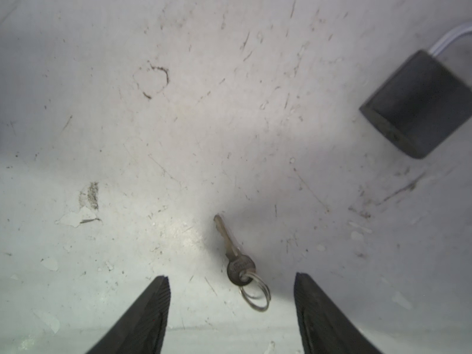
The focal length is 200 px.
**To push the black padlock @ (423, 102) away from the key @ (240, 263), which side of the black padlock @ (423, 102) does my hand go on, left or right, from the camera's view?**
left

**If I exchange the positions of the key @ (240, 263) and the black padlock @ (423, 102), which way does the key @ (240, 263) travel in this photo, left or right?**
right

